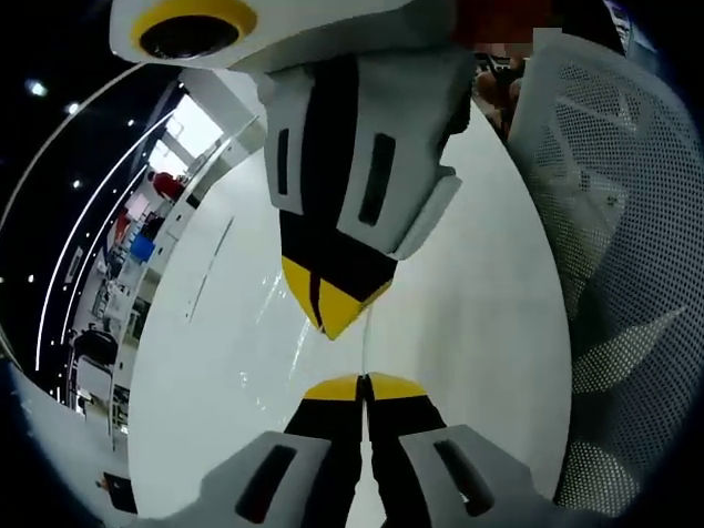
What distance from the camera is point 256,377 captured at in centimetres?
23.5

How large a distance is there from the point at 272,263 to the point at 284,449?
304mm

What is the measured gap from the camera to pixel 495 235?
18.0 centimetres

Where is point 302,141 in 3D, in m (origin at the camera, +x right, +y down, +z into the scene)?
(-0.018, -0.043, 0.073)

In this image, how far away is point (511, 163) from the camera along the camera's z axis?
0.674ft

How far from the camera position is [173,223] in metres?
1.970

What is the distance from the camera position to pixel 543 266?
14.2 centimetres

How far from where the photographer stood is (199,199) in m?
2.776

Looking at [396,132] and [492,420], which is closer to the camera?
[396,132]

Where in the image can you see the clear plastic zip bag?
[288, 331]

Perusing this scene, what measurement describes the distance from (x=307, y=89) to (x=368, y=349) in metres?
0.186

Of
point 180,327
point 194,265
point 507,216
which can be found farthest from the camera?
point 194,265

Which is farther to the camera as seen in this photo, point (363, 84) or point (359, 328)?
point (359, 328)

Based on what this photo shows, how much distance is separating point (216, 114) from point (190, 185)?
203.3 centimetres

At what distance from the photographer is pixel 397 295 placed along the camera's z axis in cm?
20.3

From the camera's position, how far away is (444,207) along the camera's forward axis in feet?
0.201

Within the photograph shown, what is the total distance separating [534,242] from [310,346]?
0.231 m

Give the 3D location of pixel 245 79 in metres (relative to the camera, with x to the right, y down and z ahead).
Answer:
(-2.052, -3.497, 3.072)

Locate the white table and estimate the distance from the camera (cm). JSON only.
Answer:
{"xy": [475, 320], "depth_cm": 15.7}
